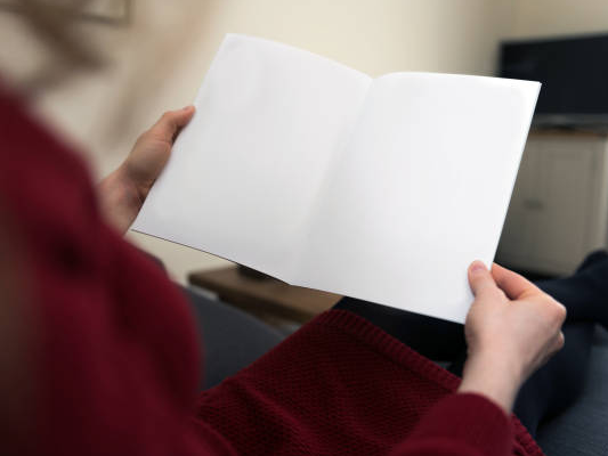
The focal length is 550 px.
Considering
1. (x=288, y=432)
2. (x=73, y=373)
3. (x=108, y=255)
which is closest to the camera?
(x=73, y=373)

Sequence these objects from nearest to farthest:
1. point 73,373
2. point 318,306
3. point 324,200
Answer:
point 73,373 < point 324,200 < point 318,306

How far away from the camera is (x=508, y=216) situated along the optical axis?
3178mm

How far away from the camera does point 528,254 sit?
121 inches

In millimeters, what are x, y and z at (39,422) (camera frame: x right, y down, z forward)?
(-100, 73, 204)

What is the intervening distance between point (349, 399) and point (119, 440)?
36cm

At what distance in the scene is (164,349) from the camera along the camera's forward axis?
272 mm

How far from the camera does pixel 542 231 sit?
2.98 meters

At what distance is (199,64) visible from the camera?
5.91 ft

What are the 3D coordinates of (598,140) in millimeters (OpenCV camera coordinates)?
(1436, -426, 2693)

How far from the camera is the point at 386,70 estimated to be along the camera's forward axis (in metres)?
2.66

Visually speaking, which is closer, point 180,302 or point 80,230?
point 80,230

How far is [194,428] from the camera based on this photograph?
48 centimetres

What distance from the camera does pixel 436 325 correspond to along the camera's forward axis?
803mm

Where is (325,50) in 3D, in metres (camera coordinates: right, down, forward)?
(0.09, -0.74, 2.29)

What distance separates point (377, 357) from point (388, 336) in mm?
27

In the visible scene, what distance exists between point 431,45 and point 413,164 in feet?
8.33

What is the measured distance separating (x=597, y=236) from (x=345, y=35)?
5.27 ft

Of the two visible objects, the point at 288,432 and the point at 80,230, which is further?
the point at 288,432

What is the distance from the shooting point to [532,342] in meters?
0.47

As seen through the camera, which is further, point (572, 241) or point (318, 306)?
point (572, 241)

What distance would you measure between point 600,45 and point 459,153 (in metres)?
2.73

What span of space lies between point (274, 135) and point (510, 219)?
2.77m
